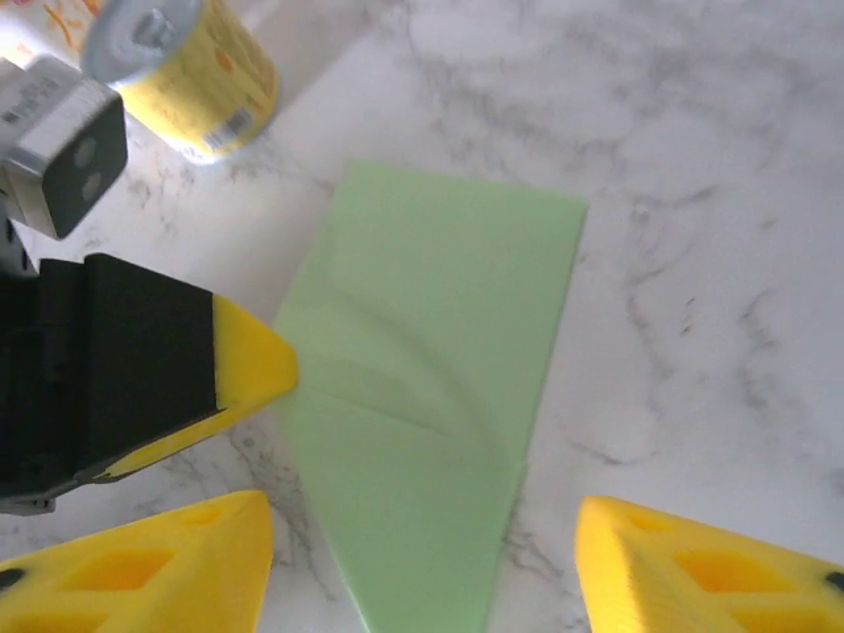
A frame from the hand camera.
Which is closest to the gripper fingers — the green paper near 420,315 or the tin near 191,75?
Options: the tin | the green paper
the green paper
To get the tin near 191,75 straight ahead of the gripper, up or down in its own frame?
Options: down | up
up
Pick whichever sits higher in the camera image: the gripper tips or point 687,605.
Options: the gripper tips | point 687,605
the gripper tips
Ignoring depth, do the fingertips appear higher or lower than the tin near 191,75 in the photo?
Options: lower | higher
lower
